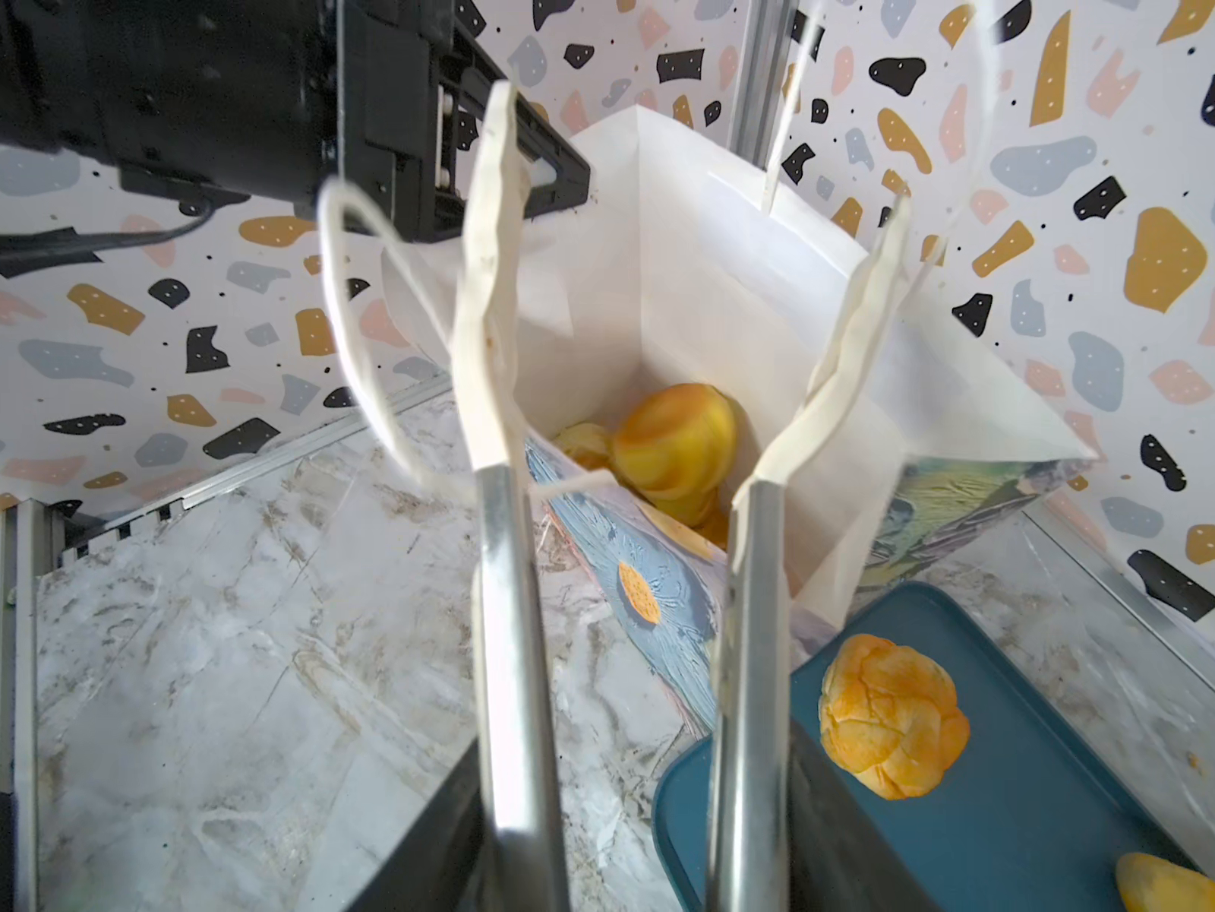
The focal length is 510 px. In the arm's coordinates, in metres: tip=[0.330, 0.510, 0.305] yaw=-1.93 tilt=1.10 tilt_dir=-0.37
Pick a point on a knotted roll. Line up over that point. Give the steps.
Knotted roll: at (890, 715)
Where the gripper would land: (627, 819)
Offset right in the picture ≈ 0.159 m
Offset up in the picture ≈ 0.046 m
Picture right, in the arm's axes = (cos(yaw), sin(yaw)) = (cos(-1.93), sin(-1.93)) = (-0.352, -0.936)
Picture up, in the arm's axes = (-sin(yaw), cos(yaw)) = (0.936, -0.352)
Move = offset right * picture right + offset up * picture up = 0.159 * (-0.352, -0.936) + 0.046 * (0.936, -0.352) = (-0.013, -0.165) m
Goal = tip + move = (0.330, 0.510) + (-0.013, -0.165) = (0.317, 0.345) m
Length of the move = sqrt((-0.013)^2 + (-0.165)^2) = 0.166 m
Lined up already (within 0.02 m)? 0.166 >= 0.02, so no
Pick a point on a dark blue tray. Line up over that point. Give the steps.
Dark blue tray: at (1029, 829)
Where the gripper would land: (627, 819)
Offset right in the picture ≈ 0.252 m
Offset up in the picture ≈ -0.007 m
Picture right, in the arm's axes = (cos(yaw), sin(yaw)) = (cos(-1.93), sin(-1.93)) = (-0.352, -0.936)
Picture up, in the arm's axes = (-sin(yaw), cos(yaw)) = (0.936, -0.352)
Move = offset right * picture right + offset up * picture up = 0.252 * (-0.352, -0.936) + (-0.007) * (0.936, -0.352) = (-0.095, -0.233) m
Goal = tip + move = (0.330, 0.510) + (-0.095, -0.233) = (0.235, 0.277) m
Length of the move = sqrt((-0.095)^2 + (-0.233)^2) = 0.252 m
Lined up already (within 0.02 m)? 0.252 >= 0.02, so no
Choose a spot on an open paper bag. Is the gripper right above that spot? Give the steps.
Open paper bag: at (711, 261)
Where the gripper would land: (627, 819)
Offset right in the picture ≈ 0.038 m
Offset up in the picture ≈ 0.198 m
Picture right, in the arm's axes = (cos(yaw), sin(yaw)) = (cos(-1.93), sin(-1.93)) = (-0.352, -0.936)
Picture up, in the arm's axes = (-sin(yaw), cos(yaw)) = (0.936, -0.352)
Move = offset right * picture right + offset up * picture up = 0.038 * (-0.352, -0.936) + 0.198 * (0.936, -0.352) = (0.172, -0.105) m
Goal = tip + move = (0.330, 0.510) + (0.172, -0.105) = (0.502, 0.405) m
Length of the move = sqrt(0.172^2 + (-0.105)^2) = 0.202 m
Lined up (within 0.02 m)? 0.202 >= 0.02, so no
